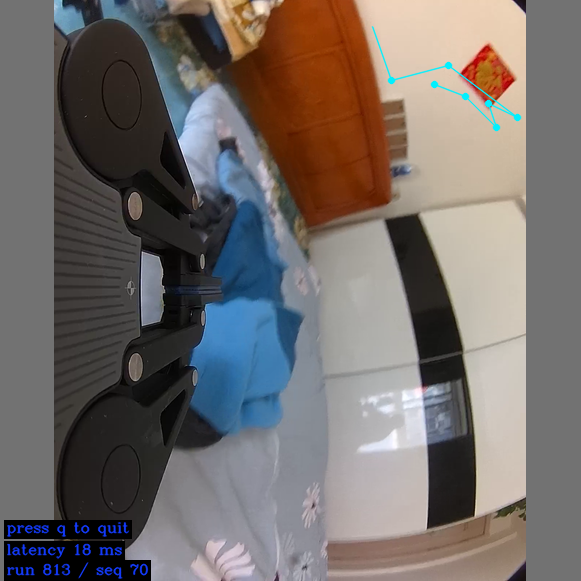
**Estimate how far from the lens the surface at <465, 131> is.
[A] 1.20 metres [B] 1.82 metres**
A

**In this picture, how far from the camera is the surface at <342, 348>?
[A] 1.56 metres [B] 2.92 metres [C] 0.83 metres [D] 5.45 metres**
A

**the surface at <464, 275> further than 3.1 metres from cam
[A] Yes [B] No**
B

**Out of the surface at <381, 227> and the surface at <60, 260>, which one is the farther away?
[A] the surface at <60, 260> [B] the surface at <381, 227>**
B

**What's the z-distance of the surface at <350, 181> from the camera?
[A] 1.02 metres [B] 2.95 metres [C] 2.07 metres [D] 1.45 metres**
D

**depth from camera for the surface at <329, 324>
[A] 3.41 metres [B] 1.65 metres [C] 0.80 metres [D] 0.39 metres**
B

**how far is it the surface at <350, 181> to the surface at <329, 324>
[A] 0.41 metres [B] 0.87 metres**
B

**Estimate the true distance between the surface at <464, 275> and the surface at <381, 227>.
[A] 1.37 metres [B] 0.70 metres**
B

